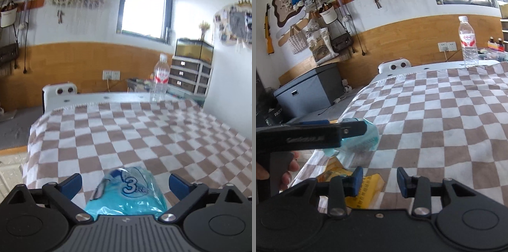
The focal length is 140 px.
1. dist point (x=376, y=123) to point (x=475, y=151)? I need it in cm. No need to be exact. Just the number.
21
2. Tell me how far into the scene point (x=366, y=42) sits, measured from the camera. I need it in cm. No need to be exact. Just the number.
119
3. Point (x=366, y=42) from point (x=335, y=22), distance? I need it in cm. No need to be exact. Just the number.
40
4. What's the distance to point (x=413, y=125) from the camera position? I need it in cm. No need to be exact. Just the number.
27
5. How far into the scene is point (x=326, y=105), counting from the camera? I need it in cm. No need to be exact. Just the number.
123
